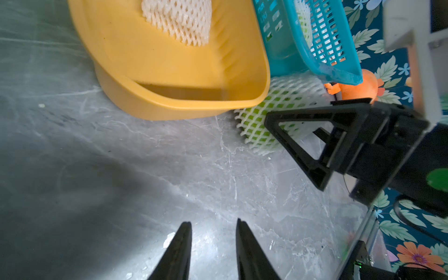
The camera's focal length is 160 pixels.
To center the gripper's aim on the netted custard apple @ x=259, y=120, which vertical direction in the camera picture? -> up
Where is the netted custard apple @ x=259, y=120 left-right relative to the gripper fingers, and how far? A rough figure will do. -> 5 centimetres right
How far ahead, along the approach direction, is the netted custard apple @ x=259, y=120 from the gripper fingers? A rough figure will do. -> approx. 12 centimetres
